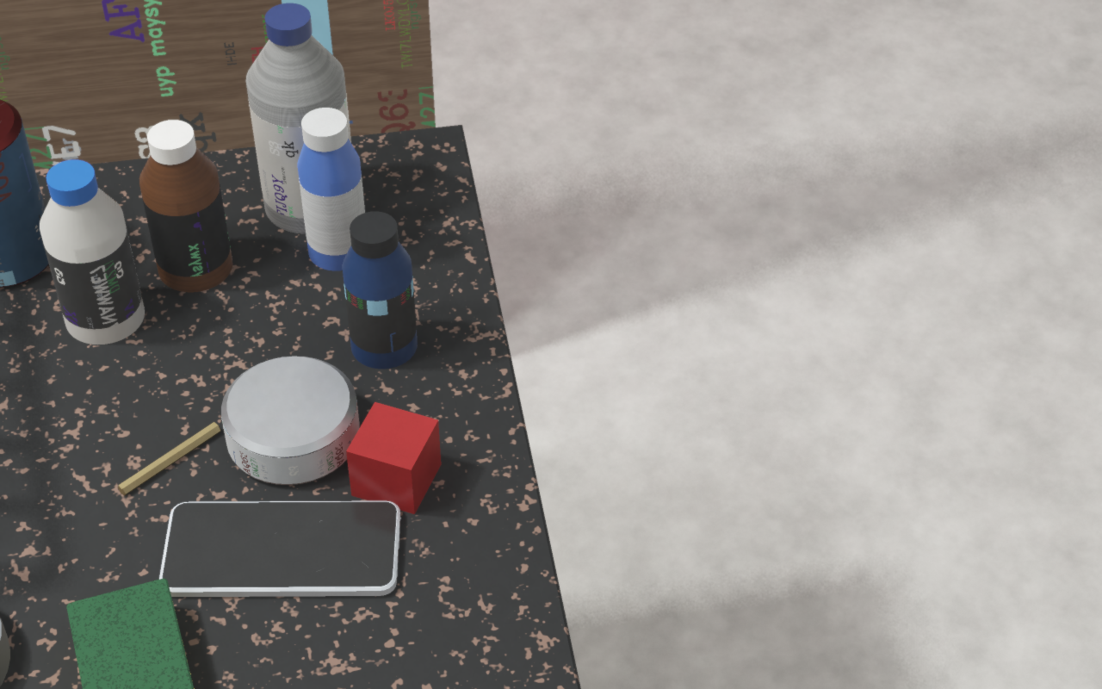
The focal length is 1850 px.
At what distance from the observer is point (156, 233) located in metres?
1.249

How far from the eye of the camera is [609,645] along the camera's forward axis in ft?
6.127

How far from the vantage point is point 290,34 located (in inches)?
47.89

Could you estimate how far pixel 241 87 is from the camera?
1.775 meters

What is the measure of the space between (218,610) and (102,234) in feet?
0.853

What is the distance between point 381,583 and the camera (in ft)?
3.608

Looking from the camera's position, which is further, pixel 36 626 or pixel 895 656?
pixel 895 656

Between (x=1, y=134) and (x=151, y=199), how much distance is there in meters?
0.104

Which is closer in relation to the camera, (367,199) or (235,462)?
(235,462)

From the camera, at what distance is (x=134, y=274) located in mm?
1234

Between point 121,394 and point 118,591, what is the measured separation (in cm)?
18.4

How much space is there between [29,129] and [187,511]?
754 millimetres

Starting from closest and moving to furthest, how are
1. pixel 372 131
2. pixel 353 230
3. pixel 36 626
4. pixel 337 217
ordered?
1. pixel 36 626
2. pixel 353 230
3. pixel 337 217
4. pixel 372 131

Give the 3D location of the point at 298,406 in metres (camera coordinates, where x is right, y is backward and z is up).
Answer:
(-0.158, -1.161, -0.039)

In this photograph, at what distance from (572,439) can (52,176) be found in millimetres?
971

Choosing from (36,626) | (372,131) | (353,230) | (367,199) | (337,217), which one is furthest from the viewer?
(372,131)

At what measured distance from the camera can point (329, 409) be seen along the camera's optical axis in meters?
1.159

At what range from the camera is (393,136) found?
1.395m

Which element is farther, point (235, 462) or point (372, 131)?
point (372, 131)

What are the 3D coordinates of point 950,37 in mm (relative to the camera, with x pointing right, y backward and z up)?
(553, -2561, 424)

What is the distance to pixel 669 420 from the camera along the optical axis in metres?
2.075

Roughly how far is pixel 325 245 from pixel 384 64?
0.544 metres

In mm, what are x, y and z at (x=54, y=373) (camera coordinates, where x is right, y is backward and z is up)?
(-329, -1227, -19)
